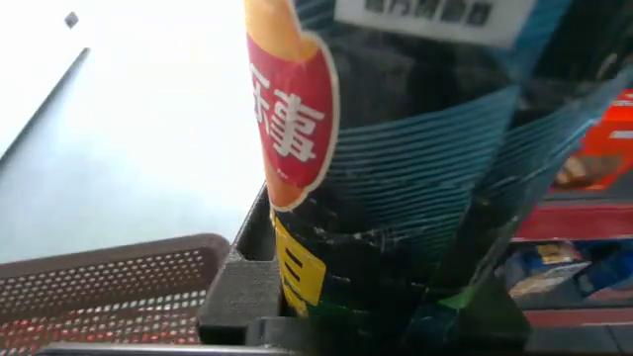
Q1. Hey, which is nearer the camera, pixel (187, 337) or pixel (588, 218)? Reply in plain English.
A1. That's pixel (588, 218).

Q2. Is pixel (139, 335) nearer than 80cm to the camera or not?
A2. Yes.

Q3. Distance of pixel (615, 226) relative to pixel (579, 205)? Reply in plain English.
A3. Close to 4.5cm.

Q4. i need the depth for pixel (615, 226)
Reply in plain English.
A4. Looks like 33.9cm.

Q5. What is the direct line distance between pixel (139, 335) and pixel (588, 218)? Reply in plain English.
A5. approx 52.9cm

